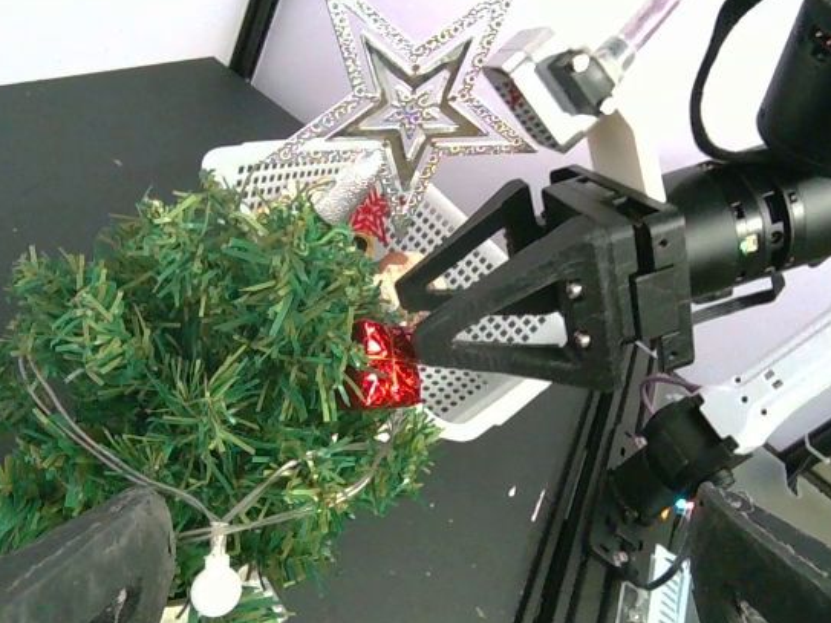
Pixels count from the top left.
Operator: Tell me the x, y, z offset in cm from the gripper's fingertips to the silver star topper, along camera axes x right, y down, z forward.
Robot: [-0.6, -9.5, 8.6]
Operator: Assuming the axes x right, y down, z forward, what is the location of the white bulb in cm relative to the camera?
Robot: [-6.7, 8.6, 18.7]
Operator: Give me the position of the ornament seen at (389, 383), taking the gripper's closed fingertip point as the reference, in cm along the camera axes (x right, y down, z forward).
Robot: [-1.6, -0.7, 13.6]
